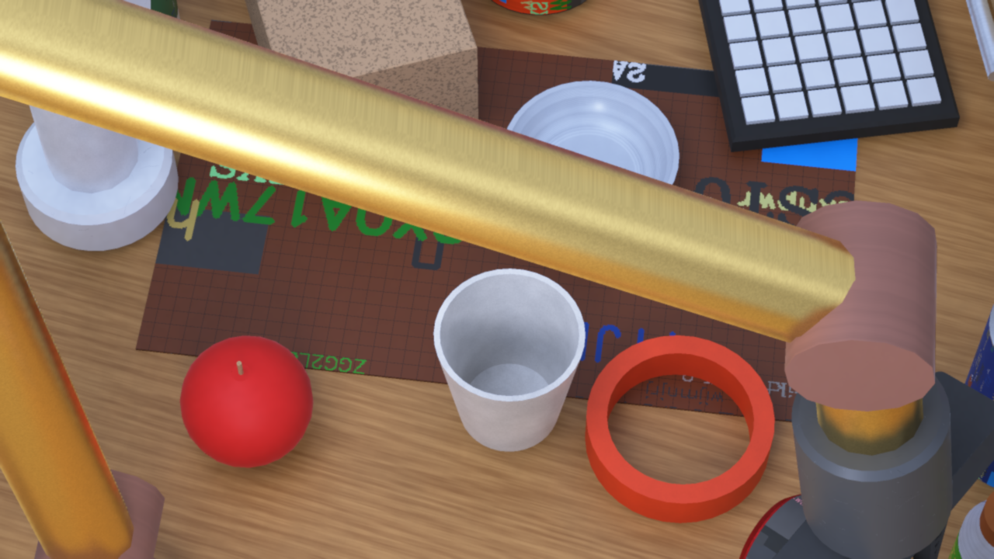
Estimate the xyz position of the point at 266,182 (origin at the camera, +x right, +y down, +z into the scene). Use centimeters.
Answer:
(-12.9, -5.4, 132.6)

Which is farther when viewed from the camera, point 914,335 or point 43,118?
point 43,118

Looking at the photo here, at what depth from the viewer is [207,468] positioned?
1238 millimetres

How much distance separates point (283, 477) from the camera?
1.235 m

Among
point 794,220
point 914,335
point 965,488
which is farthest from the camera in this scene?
point 794,220

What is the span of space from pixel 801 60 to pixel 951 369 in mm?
203

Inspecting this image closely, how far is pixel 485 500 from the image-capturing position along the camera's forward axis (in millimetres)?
1229

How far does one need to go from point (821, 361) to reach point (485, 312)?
15.61 inches

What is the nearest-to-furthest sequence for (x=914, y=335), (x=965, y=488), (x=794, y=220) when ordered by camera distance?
(x=914, y=335)
(x=965, y=488)
(x=794, y=220)

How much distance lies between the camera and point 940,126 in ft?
4.392

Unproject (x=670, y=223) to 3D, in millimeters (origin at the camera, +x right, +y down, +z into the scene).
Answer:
(60, -19, 814)

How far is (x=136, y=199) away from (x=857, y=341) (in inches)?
21.84

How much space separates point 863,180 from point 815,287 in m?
0.502

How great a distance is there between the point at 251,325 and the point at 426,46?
0.178m

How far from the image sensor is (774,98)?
4.385 ft

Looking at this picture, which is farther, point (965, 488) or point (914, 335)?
point (965, 488)

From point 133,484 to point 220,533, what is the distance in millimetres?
143

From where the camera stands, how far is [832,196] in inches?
51.98

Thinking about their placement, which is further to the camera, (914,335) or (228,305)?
(228,305)

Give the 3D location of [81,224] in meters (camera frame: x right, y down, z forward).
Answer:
(-0.224, -0.030, 1.275)

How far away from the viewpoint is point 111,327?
1.281 meters

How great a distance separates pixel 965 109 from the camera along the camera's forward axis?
1351mm

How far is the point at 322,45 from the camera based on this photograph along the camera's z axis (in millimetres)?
1277
